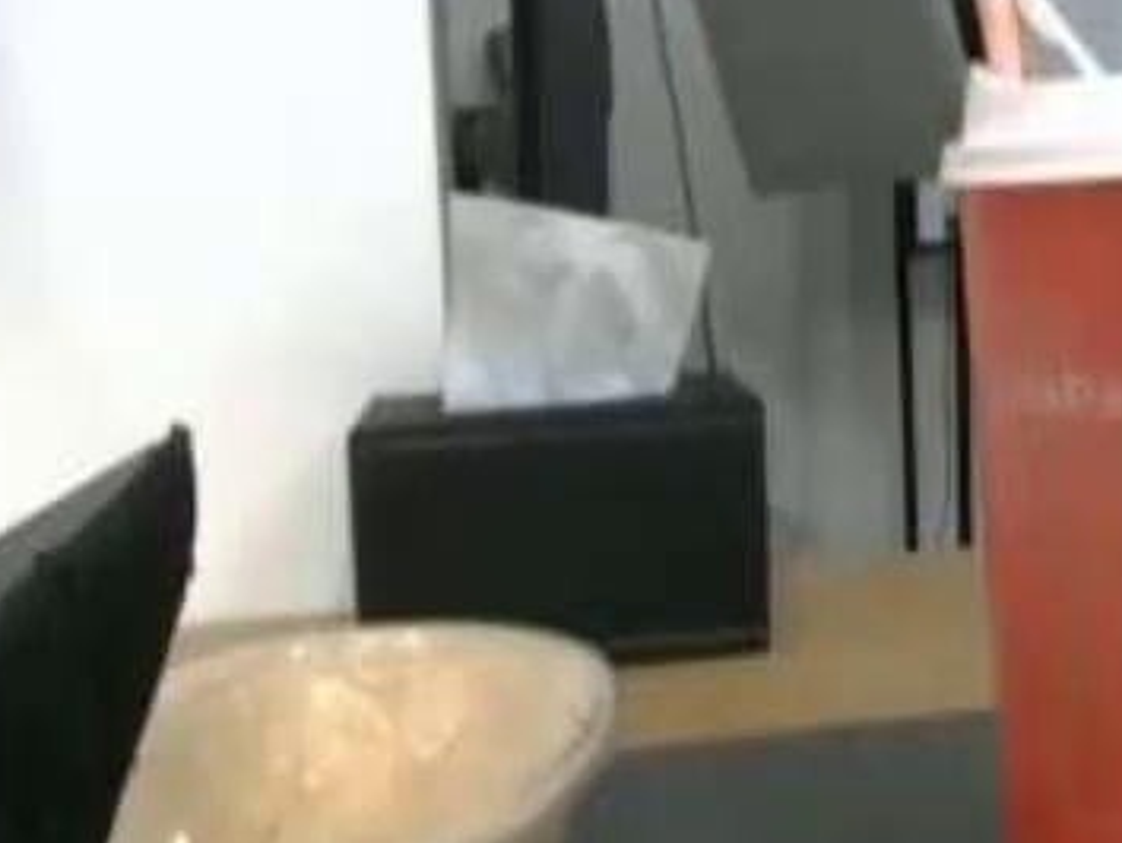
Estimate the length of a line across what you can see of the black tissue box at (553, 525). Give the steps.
Actual size ≈ 19.2 cm
Endpoints: (352, 538), (764, 513)
Size in the image = √((764 - 352)² + (538 - 513)²) = 413 px
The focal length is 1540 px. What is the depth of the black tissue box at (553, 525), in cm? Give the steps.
Depth = focal length × actual size / size in the image = 1540 × 19.2 / 413 = 71.6 cm
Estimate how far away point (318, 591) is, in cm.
87.3
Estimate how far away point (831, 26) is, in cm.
187.5
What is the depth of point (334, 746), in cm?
49.3
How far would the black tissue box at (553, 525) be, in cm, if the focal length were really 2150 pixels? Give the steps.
Depth = focal length × actual size / size in the image = 2150 × 19.2 / 413 = 100.0 cm
